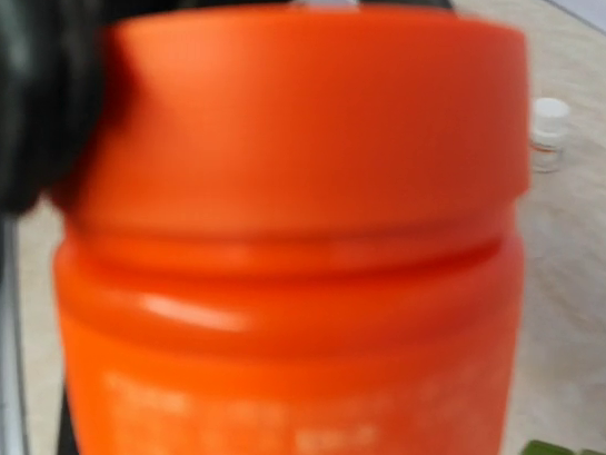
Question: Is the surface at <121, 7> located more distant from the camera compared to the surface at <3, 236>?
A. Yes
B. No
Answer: B

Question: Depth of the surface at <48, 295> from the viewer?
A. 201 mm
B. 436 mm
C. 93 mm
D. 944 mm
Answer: B

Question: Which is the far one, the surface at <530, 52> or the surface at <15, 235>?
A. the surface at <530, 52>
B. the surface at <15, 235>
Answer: A

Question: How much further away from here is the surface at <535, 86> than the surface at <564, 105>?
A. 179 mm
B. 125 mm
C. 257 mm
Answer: B

